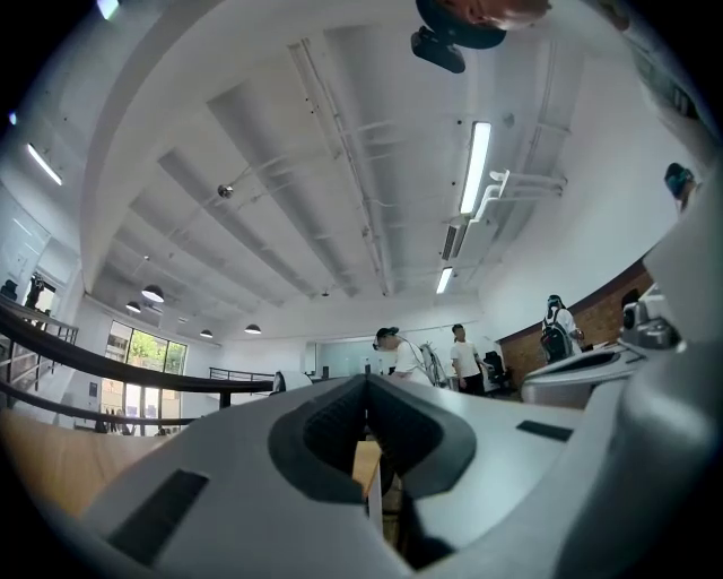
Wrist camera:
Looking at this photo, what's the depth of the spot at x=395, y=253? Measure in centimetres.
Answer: I'd estimate 374.1 centimetres.
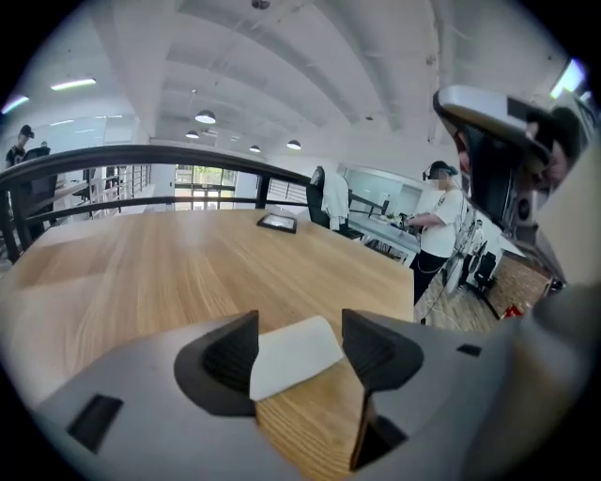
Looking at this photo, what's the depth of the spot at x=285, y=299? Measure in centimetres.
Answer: I'd estimate 23.1 centimetres.
